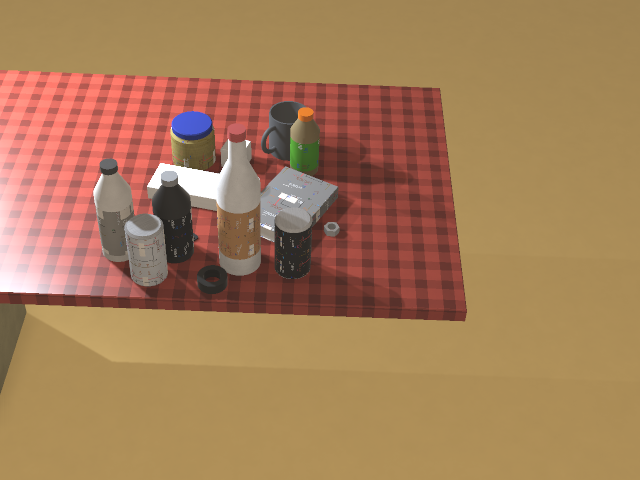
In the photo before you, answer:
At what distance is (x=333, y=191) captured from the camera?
193.2 centimetres

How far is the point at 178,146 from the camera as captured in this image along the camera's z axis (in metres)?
1.96

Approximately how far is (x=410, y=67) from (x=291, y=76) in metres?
0.46

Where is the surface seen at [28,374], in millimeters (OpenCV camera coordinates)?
(-780, 360, 2651)

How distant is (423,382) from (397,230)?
890 millimetres

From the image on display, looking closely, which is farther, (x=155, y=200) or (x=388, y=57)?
(x=388, y=57)

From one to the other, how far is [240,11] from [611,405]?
226.3 cm

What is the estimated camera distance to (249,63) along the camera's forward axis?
3.78 metres

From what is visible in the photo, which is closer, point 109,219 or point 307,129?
point 109,219

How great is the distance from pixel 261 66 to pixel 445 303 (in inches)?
86.59

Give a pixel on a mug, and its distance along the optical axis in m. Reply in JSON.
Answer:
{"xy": [280, 129], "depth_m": 1.990}

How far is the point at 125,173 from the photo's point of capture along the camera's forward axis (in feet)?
6.54

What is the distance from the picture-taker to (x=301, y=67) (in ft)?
12.39

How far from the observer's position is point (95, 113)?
2136 mm

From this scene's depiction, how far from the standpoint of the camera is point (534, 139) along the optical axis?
349.6 cm

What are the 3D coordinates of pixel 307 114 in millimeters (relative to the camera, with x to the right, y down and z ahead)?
(-24, -243, 1922)

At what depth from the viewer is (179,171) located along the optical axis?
1.96m

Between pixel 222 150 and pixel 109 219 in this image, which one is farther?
pixel 222 150
